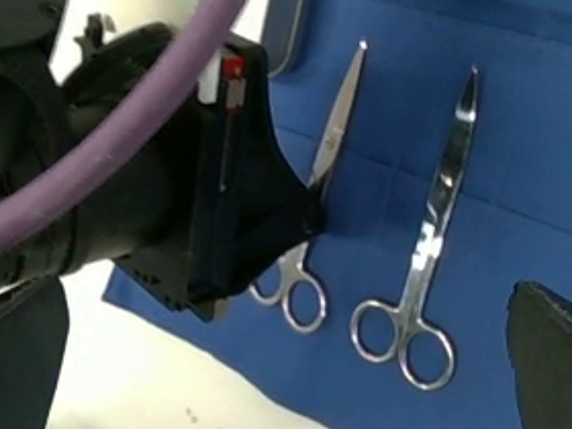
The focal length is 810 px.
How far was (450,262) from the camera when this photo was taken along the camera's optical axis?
33.0 centimetres

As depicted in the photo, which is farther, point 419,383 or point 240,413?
point 240,413

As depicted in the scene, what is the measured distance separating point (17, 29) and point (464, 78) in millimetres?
197

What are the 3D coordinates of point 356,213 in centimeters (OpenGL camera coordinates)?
(3.2, 0.1, -35.8)

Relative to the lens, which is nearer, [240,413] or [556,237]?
[556,237]

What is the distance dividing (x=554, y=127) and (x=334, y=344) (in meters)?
0.143

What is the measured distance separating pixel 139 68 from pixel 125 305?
0.233 metres

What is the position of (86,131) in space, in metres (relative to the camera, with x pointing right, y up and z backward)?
(-0.061, 0.026, -0.249)

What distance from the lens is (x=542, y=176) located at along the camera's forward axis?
302 mm

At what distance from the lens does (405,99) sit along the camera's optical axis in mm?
337

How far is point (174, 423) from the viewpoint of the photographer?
1.485 feet

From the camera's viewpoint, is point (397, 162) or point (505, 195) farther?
point (397, 162)

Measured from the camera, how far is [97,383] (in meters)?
0.496

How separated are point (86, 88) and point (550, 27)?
0.553 ft

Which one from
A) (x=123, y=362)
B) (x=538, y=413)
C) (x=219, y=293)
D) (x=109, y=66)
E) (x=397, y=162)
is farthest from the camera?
(x=123, y=362)

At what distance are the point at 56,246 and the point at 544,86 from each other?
184mm

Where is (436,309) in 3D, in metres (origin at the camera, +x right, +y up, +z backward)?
(0.063, -0.040, -0.337)

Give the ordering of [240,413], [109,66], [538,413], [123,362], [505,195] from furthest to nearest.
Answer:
[123,362], [240,413], [505,195], [109,66], [538,413]

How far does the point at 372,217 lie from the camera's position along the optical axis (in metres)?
0.353

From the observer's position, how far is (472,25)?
314 millimetres

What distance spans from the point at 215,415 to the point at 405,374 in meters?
0.129

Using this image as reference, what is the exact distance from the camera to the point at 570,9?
11.35 inches

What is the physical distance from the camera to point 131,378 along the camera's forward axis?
0.473 meters
